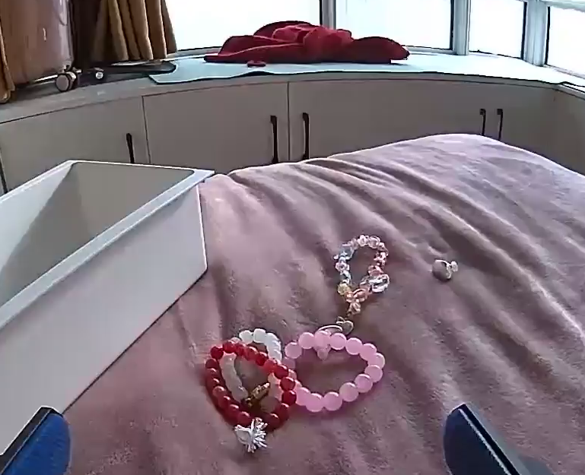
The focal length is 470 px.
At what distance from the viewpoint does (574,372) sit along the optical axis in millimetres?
274

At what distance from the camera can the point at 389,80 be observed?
1214mm

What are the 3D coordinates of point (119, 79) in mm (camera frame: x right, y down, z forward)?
(-435, -416, 1097)

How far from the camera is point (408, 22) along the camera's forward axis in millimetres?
1872

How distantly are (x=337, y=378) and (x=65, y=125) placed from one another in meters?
0.908

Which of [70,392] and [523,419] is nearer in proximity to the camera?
[523,419]

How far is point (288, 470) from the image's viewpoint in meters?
0.234

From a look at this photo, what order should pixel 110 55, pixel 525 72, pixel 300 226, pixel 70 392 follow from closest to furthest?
pixel 70 392
pixel 300 226
pixel 110 55
pixel 525 72

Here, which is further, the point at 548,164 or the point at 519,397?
the point at 548,164

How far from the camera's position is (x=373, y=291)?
38.7 centimetres

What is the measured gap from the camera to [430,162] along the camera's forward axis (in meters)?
0.634

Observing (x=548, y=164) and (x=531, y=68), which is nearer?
(x=548, y=164)

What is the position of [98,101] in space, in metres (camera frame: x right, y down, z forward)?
(-0.427, -0.314, 0.956)

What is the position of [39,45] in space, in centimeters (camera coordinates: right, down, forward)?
(-62.7, -50.8, 99.7)

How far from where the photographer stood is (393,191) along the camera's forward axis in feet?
1.811

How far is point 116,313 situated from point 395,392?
0.201 meters

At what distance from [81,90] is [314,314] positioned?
0.938 meters

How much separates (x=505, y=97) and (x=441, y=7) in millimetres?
780

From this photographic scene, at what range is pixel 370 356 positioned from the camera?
1.019 feet

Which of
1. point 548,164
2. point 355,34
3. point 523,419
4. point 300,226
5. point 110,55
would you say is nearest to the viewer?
point 523,419

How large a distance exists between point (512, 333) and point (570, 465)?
0.126 metres

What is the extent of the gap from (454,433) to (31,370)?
0.244 metres

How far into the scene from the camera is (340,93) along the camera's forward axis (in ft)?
3.862
